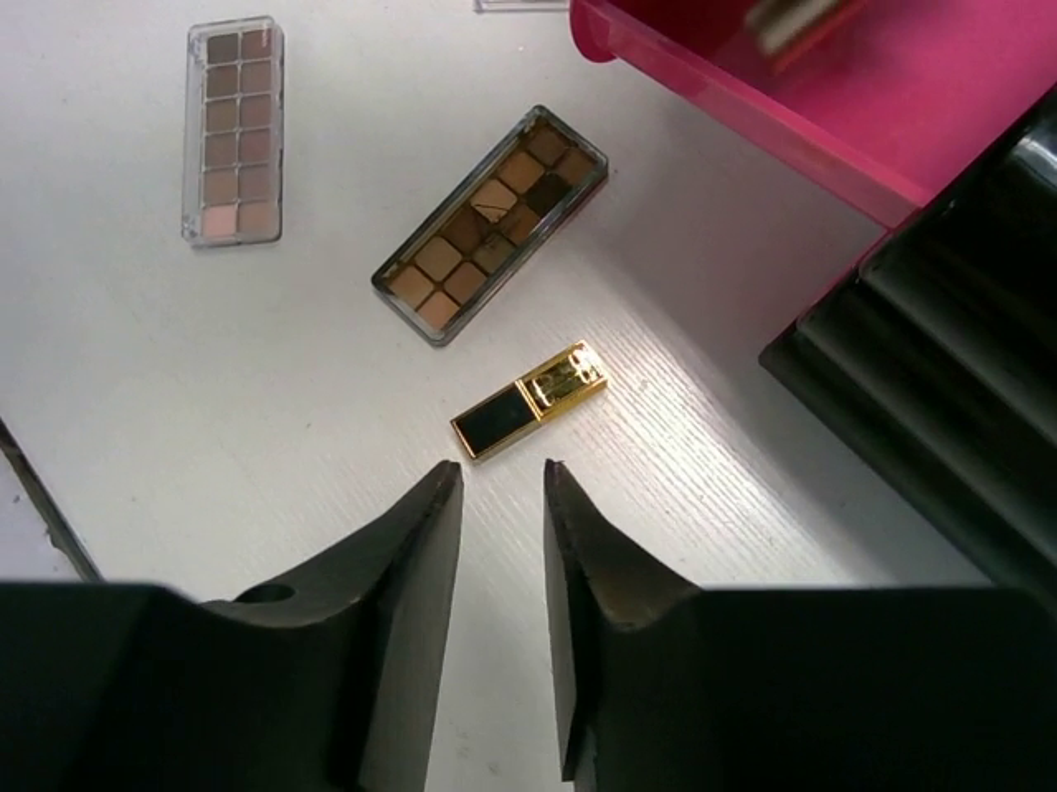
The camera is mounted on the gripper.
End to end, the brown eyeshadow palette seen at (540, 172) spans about 0.13 m.
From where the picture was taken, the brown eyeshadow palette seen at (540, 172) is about 0.33 m away.
